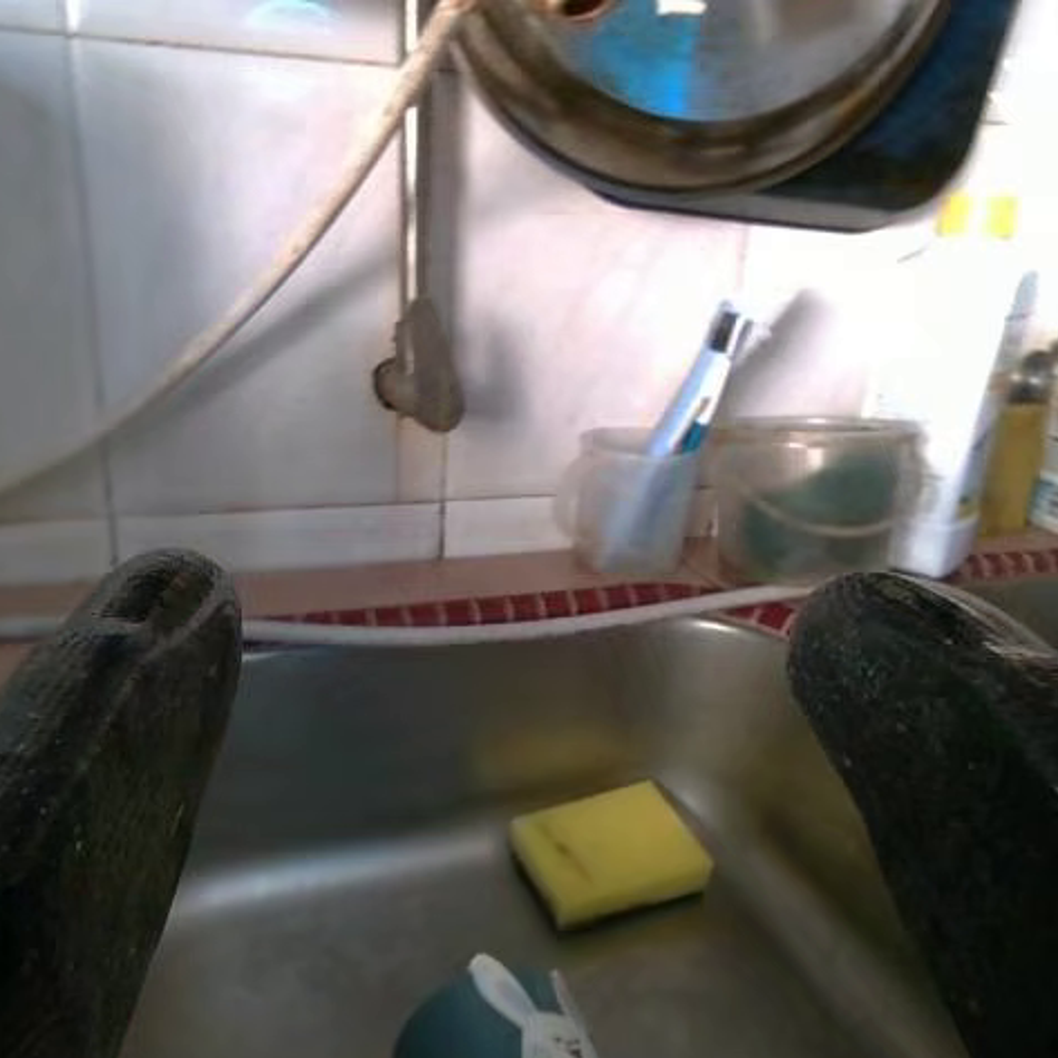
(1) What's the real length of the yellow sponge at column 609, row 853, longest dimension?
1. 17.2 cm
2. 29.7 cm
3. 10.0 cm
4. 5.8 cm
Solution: 3.
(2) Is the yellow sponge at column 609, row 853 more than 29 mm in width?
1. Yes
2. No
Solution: 1.
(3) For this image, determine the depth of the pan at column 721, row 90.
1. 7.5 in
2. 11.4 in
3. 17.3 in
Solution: 3.
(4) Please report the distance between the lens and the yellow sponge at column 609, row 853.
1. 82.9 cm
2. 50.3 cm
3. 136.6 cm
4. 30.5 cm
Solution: 2.
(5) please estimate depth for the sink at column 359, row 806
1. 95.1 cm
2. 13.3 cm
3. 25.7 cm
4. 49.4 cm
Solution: 4.
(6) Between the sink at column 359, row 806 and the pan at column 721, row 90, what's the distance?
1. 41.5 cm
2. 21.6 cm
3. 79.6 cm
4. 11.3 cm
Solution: 1.
